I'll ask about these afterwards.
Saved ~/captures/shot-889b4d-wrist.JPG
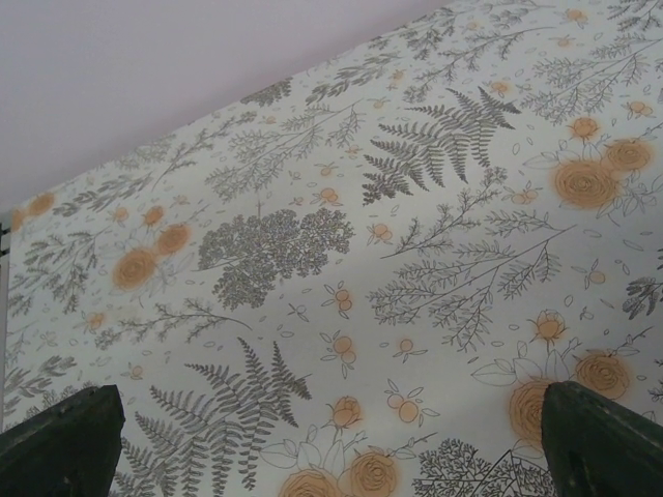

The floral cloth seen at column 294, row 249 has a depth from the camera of 0.356 m.
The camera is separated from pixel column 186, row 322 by 0.342 m.
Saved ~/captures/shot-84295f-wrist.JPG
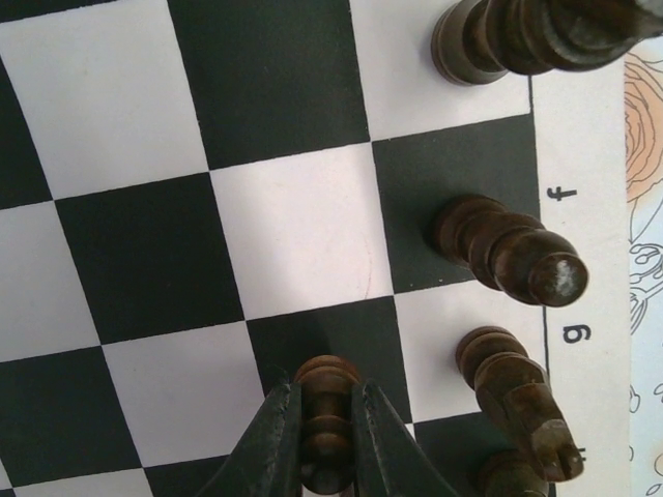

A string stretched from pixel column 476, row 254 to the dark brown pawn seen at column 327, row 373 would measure 0.040 m.
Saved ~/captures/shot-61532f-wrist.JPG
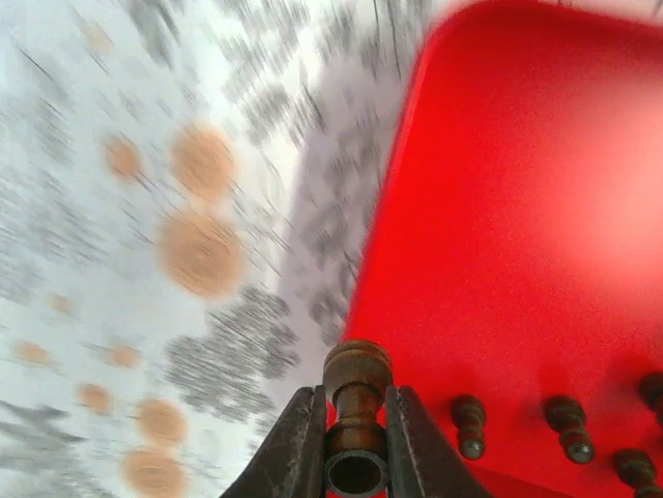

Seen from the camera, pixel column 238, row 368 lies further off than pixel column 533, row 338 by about 0.041 m.
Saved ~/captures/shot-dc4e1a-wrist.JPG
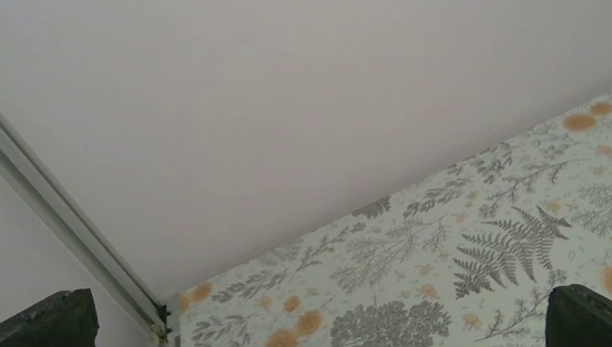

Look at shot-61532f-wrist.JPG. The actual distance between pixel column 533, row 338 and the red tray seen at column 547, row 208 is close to 0.055 m.
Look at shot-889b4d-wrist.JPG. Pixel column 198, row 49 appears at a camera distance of 0.424 m.
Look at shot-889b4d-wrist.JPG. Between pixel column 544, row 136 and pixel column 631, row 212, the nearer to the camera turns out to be pixel column 631, row 212.
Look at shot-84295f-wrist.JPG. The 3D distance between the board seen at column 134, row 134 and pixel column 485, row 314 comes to 0.093 m.
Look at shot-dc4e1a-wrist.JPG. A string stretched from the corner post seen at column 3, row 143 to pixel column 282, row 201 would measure 0.333 m.
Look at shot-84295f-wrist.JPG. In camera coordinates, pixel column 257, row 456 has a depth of 0.062 m.
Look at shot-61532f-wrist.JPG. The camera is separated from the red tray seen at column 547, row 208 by 0.165 m.
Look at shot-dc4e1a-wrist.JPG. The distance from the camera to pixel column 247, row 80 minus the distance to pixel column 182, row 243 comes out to -0.093 m.
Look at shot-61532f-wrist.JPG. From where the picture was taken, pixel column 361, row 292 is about 0.191 m away.
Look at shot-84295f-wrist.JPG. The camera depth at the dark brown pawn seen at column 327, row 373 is 0.097 m.
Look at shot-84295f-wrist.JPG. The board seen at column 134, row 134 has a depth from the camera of 0.098 m.
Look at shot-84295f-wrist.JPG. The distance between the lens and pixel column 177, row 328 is 0.110 m.
